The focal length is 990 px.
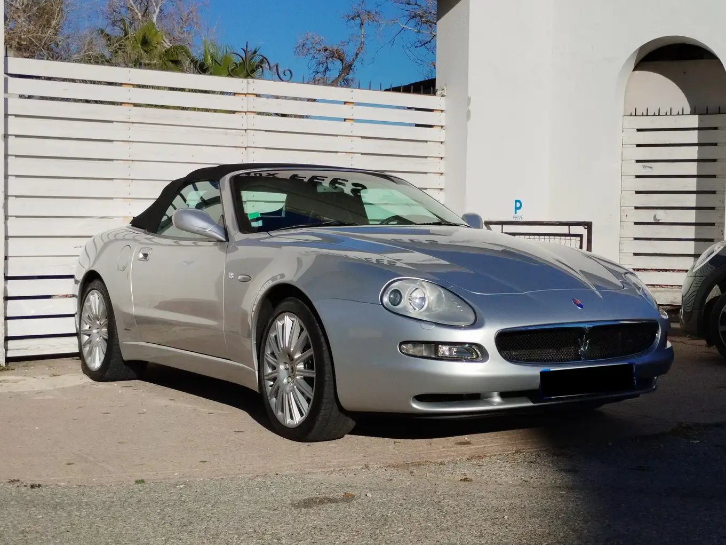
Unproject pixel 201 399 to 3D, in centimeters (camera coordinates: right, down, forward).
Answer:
(-107, 84, 656)

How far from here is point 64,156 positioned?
8729 millimetres

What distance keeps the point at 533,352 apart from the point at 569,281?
1.88 feet

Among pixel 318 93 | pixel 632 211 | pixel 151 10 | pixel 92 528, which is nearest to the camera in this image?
pixel 92 528

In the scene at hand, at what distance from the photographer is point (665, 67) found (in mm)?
12249

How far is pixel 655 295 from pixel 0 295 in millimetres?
7270

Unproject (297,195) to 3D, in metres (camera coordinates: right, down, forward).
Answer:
(-0.40, -0.48, 6.08)

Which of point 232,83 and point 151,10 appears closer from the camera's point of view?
point 232,83

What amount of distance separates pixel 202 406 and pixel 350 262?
193cm

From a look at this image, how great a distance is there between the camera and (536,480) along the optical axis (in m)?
4.31

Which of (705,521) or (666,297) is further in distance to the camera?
(666,297)

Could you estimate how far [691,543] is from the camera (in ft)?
11.2

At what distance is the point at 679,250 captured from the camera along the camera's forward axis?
38.6 feet

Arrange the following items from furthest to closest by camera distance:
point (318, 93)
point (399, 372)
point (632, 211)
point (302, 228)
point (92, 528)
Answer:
1. point (632, 211)
2. point (318, 93)
3. point (302, 228)
4. point (399, 372)
5. point (92, 528)

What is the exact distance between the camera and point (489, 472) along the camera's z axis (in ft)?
14.6

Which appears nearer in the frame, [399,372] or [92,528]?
[92,528]

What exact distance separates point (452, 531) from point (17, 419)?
11.1ft

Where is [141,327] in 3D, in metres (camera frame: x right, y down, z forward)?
(-1.46, 0.36, 6.55)

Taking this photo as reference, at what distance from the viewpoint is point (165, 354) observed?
634 cm

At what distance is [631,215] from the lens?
11.9 meters

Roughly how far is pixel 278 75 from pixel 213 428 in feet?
17.0

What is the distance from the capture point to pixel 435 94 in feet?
36.5

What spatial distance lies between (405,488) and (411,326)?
732 millimetres
